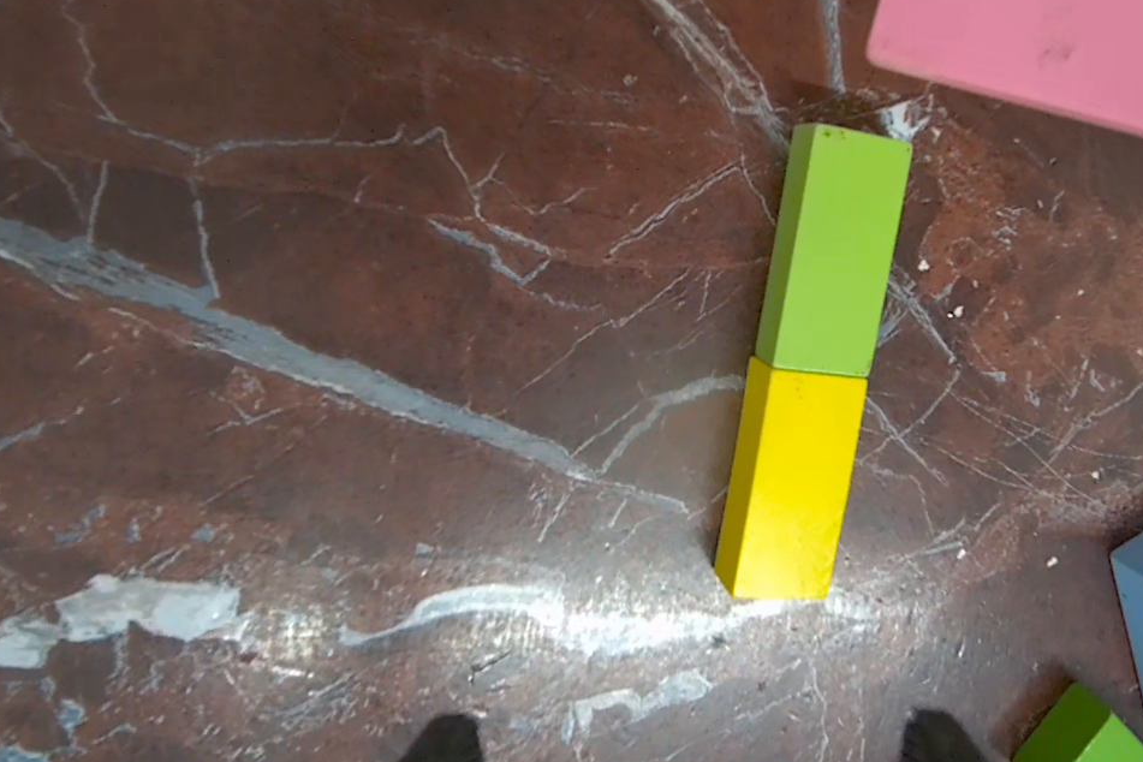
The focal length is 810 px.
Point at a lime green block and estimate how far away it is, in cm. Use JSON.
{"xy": [1085, 760], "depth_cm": 22.0}
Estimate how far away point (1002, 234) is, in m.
0.20
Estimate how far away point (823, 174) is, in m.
0.17
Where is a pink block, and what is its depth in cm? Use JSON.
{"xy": [1070, 4], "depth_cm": 12.3}
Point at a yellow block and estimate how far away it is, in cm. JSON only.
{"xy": [797, 429], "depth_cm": 17.9}
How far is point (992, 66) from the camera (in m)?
0.13
